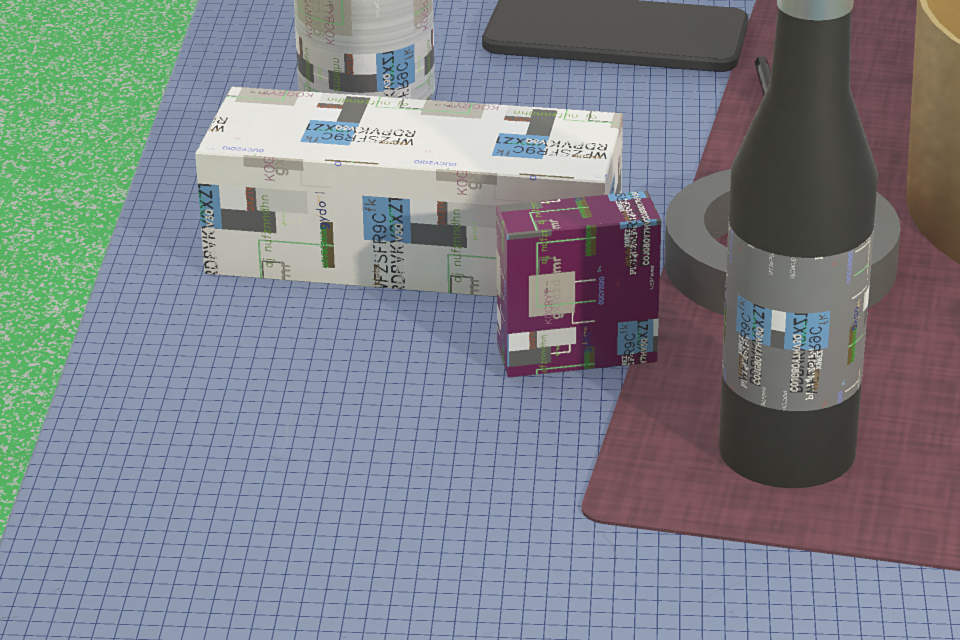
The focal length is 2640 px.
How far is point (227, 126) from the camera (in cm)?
127.7
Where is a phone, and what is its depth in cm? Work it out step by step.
Position in the image: (619, 32)
Edges: (489, 20), (743, 41)
Apparent size = √((743 − 489)² + (41 − 20)²) = 255 px
True size ≈ 14.5 cm
Depth = focal length × true size ÷ apparent size = 2640 × 14.5 ÷ 255 = 150.1 cm
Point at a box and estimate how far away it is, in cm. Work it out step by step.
Position in the image: (578, 283)
Edges: (570, 198), (587, 368)
Apparent size = √((587 − 570)² + (368 − 198)²) = 171 px
True size ≈ 8.0 cm
Depth = focal length × true size ÷ apparent size = 2640 × 8.0 ÷ 171 = 123.5 cm
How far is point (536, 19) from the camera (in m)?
1.507
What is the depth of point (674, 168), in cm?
137.8
